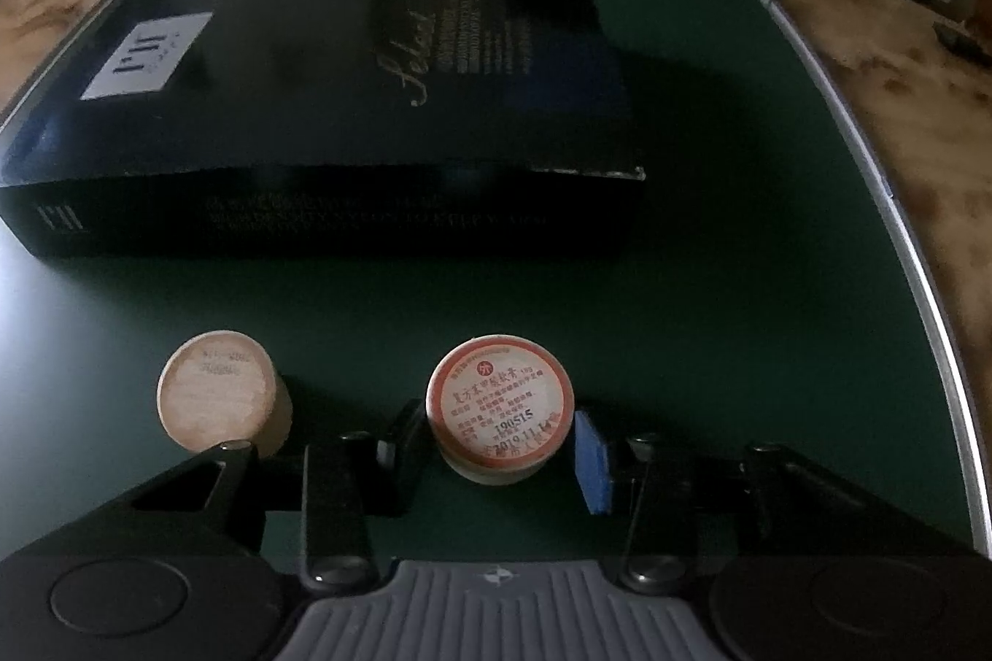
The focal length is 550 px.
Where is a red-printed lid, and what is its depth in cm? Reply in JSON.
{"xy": [499, 408], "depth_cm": 13.4}
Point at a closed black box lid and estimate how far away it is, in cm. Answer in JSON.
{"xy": [328, 108], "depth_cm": 17.5}
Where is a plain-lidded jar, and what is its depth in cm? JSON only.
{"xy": [214, 389], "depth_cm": 14.2}
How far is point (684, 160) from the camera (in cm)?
24.2
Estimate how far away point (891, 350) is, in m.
0.192
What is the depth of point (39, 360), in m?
0.161
